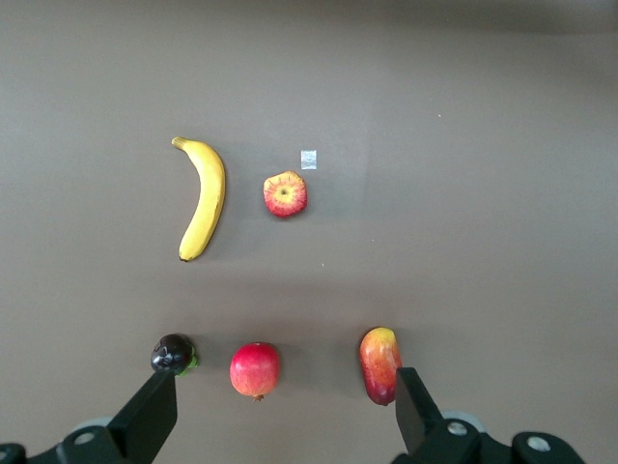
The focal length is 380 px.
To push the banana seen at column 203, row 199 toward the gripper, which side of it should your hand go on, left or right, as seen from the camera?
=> left
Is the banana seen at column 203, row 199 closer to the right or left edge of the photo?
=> left
